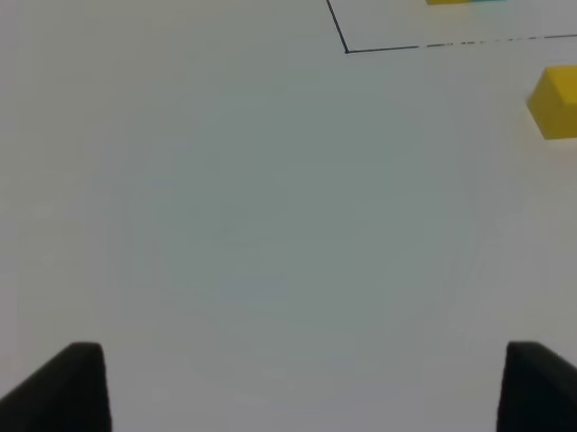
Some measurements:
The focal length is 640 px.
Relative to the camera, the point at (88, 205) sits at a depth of 411 mm.
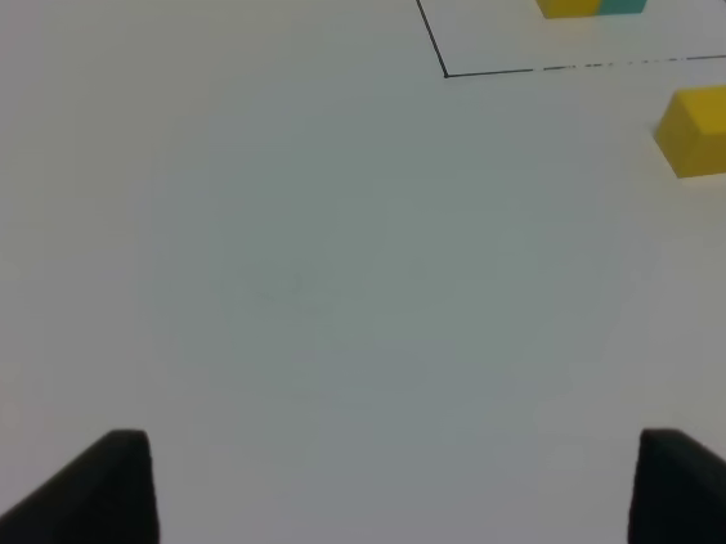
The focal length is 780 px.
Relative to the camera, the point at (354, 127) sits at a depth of 480 mm.
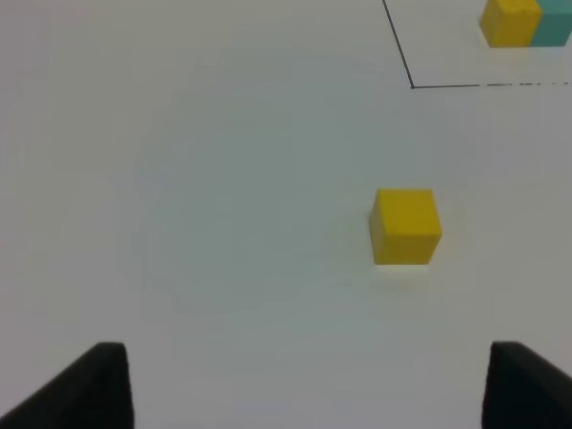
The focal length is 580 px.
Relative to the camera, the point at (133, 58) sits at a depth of 523 mm.
